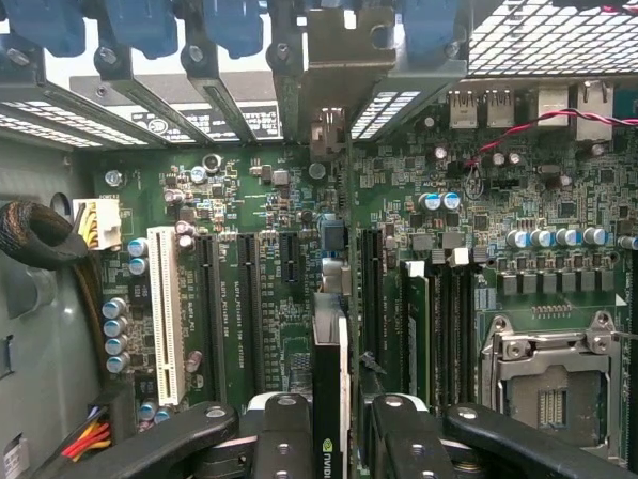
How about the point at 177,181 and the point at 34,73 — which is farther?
the point at 177,181

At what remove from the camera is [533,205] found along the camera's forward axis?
21.7 cm

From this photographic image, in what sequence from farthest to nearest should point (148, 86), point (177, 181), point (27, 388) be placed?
point (177, 181), point (27, 388), point (148, 86)

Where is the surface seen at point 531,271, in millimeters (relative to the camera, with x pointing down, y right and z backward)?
(16, 110, -219)

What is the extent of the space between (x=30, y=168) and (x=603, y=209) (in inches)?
10.64

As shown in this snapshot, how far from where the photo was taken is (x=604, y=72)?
0.175 meters

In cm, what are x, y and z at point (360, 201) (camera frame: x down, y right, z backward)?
(-1.9, 2.1, -21.2)

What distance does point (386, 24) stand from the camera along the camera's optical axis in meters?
0.094

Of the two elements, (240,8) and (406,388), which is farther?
(406,388)

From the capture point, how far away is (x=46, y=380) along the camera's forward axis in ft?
0.568

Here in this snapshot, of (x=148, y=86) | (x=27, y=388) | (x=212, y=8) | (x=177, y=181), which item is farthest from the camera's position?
(x=177, y=181)

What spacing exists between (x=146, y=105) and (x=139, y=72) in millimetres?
26

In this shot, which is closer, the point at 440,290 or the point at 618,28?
the point at 618,28

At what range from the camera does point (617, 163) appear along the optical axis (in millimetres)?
217

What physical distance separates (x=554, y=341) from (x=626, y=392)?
0.053 metres

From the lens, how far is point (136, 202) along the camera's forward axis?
0.206 meters

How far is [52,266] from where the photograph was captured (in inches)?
6.02

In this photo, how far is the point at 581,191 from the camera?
0.714 feet

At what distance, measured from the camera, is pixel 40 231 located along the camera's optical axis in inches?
6.03

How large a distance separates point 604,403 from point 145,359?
0.243 meters

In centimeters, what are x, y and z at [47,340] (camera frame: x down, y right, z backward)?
(4.3, -11.5, -17.5)

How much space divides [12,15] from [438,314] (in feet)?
0.656

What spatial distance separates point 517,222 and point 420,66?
0.143 m
